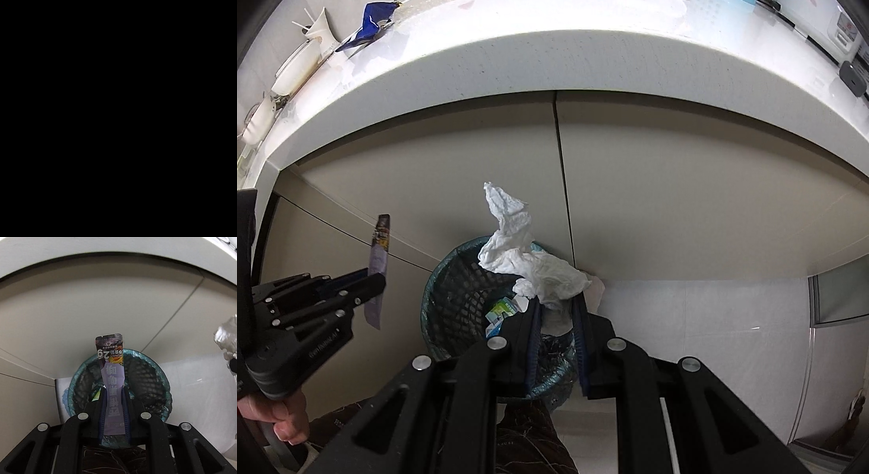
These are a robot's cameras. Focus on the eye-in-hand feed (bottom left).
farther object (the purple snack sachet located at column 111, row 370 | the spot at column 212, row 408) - The spot at column 212, row 408.
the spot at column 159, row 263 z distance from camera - 12cm.
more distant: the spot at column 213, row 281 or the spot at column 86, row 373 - The spot at column 86, row 373.
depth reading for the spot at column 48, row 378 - 61cm.
